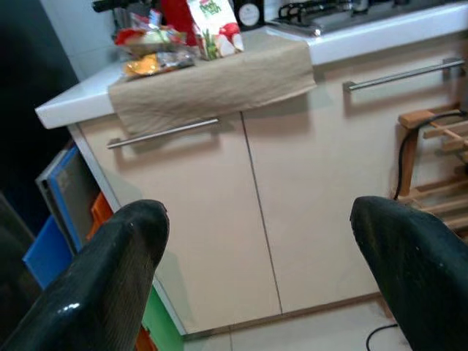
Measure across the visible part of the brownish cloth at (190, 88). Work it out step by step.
Actual size ≈ 32.8 cm
Edge pixels: (114, 111), (309, 53)
Apparent size = √((309 − 114)² + (111 − 53)²) = 203 px
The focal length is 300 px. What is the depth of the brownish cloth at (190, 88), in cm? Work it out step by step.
Depth = focal length × actual size / apparent size = 300 × 32.8 / 203 = 48.5 cm
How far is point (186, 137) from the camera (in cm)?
54.3
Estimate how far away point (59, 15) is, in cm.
87.9
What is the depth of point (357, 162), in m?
0.613
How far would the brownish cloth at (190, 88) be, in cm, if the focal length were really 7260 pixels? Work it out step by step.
Depth = focal length × actual size / apparent size = 7260 × 32.8 / 203 = 1173.0 cm
